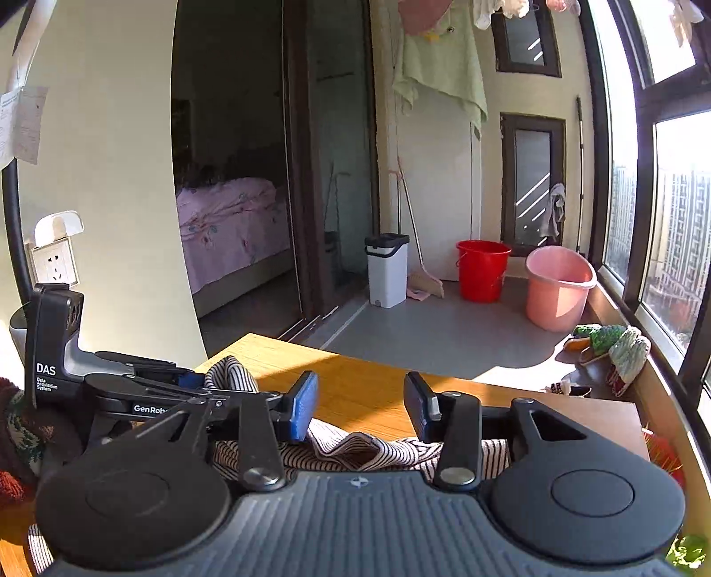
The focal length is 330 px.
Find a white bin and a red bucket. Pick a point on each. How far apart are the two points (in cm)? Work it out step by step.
White bin: at (386, 251), depth ≈ 175.5 cm
Red bucket: at (482, 261), depth ≈ 180.5 cm
Gap across the image ≈ 56.7 cm
Depth gap = 180.5 - 175.5 = 5.0 cm
Distance = sqrt(gap across the image^2 + depth gap^2) = sqrt(56.7^2 + 5.0^2) = 56.9 cm
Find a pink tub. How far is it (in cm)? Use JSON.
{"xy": [549, 295], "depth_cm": 147.5}
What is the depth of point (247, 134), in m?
1.53
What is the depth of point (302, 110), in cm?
129.5
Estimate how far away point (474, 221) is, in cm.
204.6
